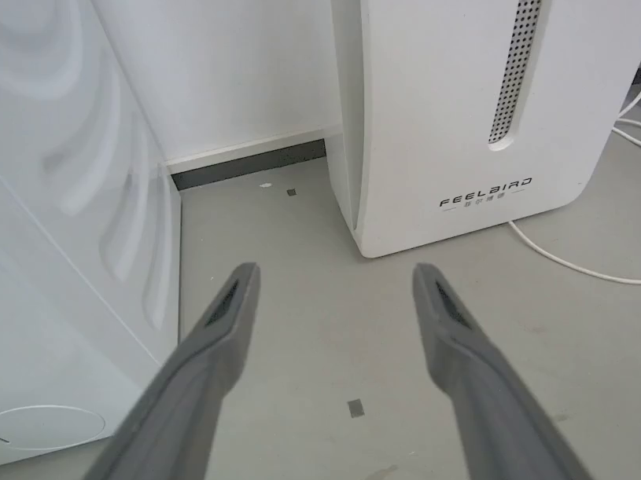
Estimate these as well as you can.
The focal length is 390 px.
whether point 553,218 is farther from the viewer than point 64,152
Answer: Yes
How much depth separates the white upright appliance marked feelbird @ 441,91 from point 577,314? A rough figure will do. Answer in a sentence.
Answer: Compared with the white upright appliance marked feelbird @ 441,91, point 577,314 is farther from the lens by 0.09 m.
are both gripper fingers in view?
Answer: Yes, both fingers are in view.
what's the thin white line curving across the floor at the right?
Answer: a white cable
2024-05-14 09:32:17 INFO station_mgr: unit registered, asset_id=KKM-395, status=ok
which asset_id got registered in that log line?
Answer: KKM-395
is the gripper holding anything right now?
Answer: no, it's empty
